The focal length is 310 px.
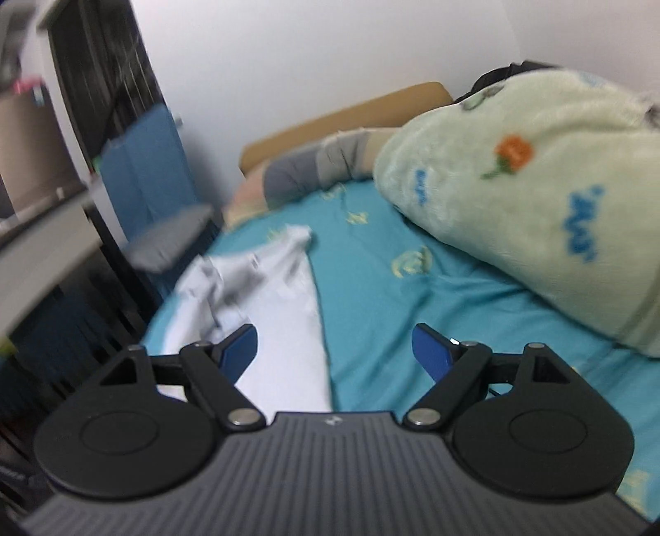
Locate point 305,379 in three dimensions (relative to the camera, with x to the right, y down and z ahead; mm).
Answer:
(-31, 123, 292)

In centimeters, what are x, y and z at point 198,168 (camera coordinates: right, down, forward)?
(-66.1, -42.6, 132.6)

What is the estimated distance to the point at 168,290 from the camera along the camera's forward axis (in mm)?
978

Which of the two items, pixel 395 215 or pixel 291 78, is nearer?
pixel 395 215

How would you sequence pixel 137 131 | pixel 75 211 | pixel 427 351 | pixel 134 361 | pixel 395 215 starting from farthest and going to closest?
pixel 137 131 > pixel 75 211 > pixel 395 215 > pixel 427 351 > pixel 134 361

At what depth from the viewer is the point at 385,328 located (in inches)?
12.93

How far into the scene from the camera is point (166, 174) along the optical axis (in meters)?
1.14

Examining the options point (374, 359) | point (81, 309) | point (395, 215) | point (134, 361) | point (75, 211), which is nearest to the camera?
point (134, 361)

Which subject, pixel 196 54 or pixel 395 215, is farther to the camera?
pixel 196 54

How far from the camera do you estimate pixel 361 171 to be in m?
0.78

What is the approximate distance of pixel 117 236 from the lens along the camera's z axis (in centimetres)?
160.7

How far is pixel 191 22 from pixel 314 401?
1492mm

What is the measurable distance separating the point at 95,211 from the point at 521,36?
63.60 inches

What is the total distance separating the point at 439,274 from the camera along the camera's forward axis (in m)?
0.40

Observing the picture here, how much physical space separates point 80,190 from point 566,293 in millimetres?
1132

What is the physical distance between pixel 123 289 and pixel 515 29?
67.99 inches

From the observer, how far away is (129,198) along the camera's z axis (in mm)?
1311

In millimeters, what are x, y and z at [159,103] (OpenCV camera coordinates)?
(-885, -774, 1211)

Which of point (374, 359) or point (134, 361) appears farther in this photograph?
point (374, 359)

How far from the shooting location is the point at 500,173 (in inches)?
10.56

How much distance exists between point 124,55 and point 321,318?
183.1 cm

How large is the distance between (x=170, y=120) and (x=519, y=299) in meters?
1.30

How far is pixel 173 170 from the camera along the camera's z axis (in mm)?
1117
